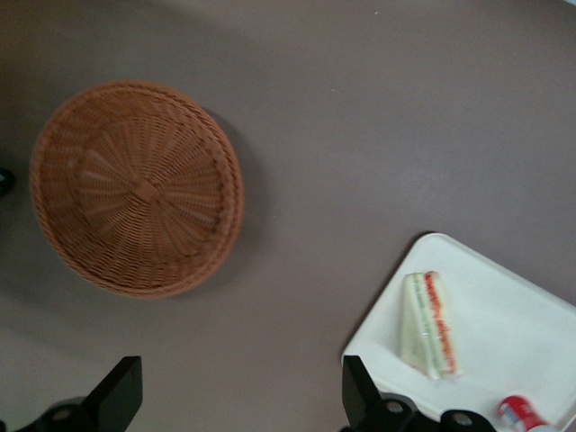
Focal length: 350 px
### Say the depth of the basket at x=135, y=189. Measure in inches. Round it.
20 inches.

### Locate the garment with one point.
The camera can't see the garment from here.

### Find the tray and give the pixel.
x=526, y=315

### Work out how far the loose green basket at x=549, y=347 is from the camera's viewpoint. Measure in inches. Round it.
I don't see a loose green basket.

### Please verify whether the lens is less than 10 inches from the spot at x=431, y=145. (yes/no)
No.

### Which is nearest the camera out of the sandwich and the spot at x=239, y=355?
The sandwich.

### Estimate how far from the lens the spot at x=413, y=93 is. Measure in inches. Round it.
19 inches.

